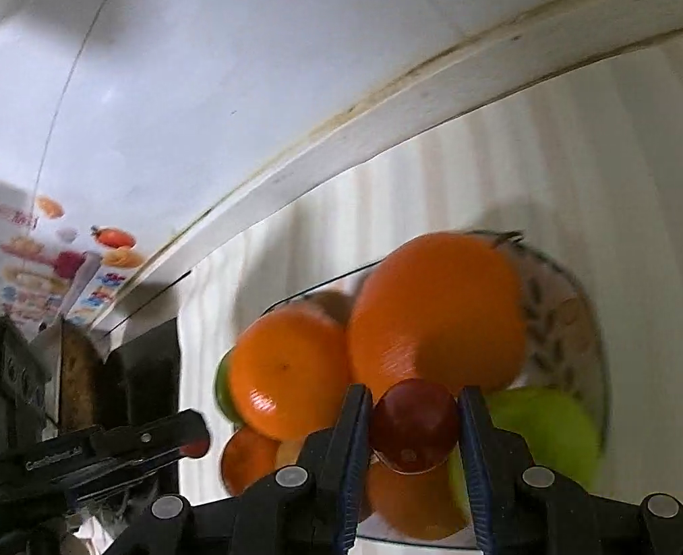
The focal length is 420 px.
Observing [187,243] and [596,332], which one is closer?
[596,332]

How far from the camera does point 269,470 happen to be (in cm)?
22.8

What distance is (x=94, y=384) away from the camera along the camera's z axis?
0.44 metres

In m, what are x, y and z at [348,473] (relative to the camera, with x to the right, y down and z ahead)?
(0.000, 0.042, 0.084)

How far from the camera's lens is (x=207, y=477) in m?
0.39

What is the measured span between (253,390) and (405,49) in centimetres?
20.7

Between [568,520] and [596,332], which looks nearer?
[568,520]

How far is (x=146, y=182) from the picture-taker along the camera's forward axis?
35.7cm

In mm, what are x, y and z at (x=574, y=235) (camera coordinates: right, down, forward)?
(116, -23, 186)

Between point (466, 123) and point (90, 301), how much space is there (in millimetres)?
704

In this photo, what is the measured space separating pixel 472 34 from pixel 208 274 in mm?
378

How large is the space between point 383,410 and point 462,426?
2.3 centimetres

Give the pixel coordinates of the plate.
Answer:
[592,332]

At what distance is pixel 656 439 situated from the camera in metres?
0.13

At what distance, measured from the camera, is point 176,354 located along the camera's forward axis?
0.49 meters

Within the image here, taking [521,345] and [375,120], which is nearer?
[521,345]

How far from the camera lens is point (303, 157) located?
12.34 inches

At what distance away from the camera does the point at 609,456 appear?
14.6cm
